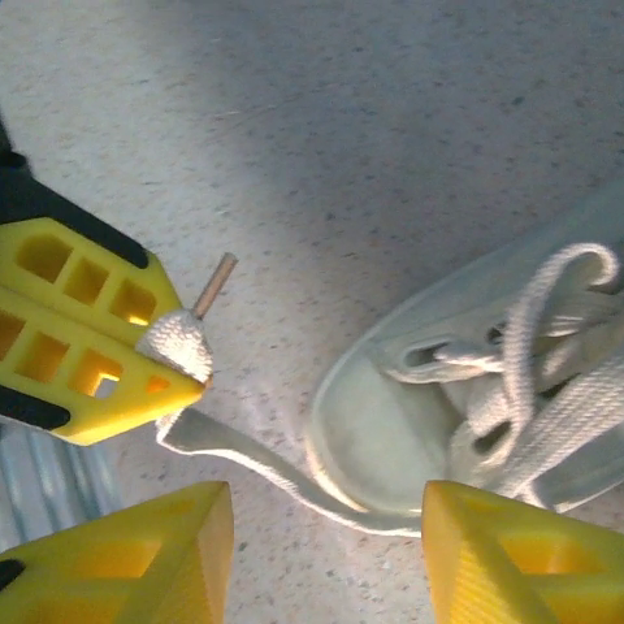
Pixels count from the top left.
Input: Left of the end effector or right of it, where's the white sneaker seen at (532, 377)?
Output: Right
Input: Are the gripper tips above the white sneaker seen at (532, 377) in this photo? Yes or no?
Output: No
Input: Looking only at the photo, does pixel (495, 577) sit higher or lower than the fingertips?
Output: Lower
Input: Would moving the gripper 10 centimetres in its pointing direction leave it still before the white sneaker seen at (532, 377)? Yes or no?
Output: No
